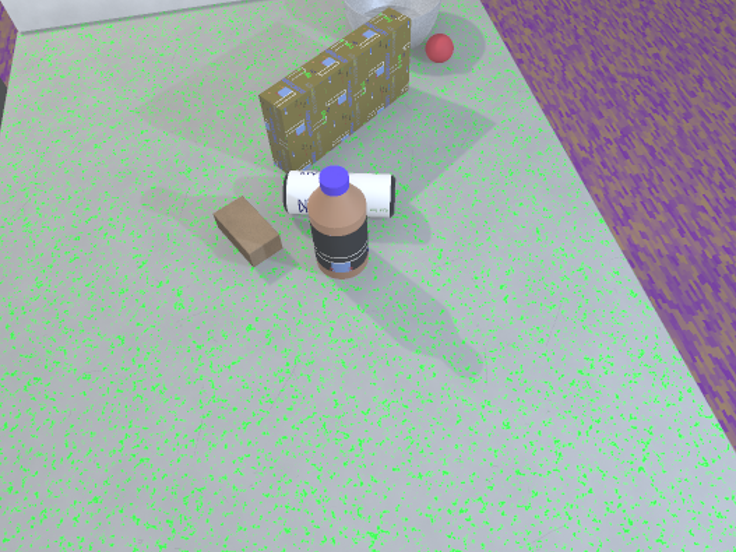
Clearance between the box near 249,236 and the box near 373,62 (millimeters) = 75
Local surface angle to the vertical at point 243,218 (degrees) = 90
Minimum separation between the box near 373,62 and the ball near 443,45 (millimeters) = 62
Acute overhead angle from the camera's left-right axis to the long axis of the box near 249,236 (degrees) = 50
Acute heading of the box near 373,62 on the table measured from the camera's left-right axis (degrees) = 47
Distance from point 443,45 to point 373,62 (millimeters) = 160
